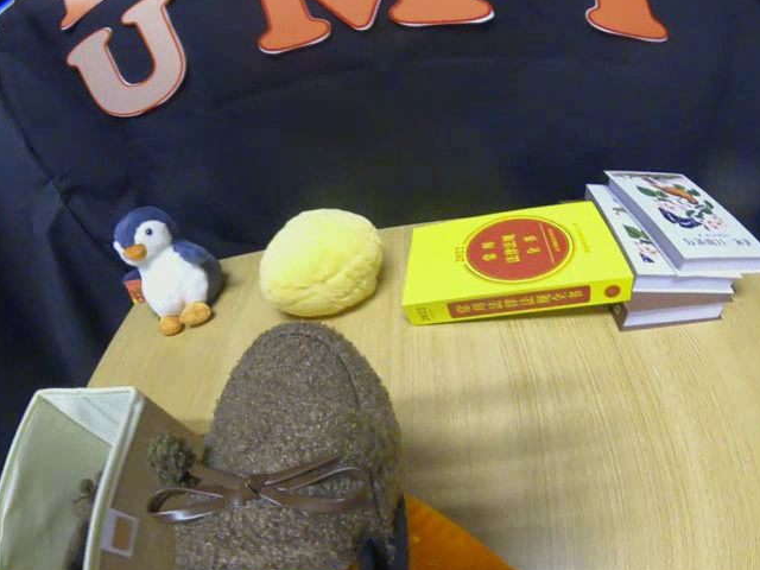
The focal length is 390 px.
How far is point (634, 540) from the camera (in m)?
0.242
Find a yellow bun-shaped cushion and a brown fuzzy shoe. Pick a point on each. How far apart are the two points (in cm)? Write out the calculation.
Yellow bun-shaped cushion: pixel (321, 261), depth ≈ 44.6 cm
Brown fuzzy shoe: pixel (292, 447), depth ≈ 12.5 cm
Difference across the image ≈ 15.8 cm
Depth difference = 44.6 - 12.5 = 32.1 cm
Straight-line distance = √(difference across the image² + depth difference²) = √(15.8² + 32.1²) = 35.8 cm
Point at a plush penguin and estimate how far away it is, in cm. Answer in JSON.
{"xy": [168, 271], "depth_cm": 51.9}
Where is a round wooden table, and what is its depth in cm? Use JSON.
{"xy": [625, 447], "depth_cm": 30.7}
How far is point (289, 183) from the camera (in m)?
0.658
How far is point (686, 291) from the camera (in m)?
0.341
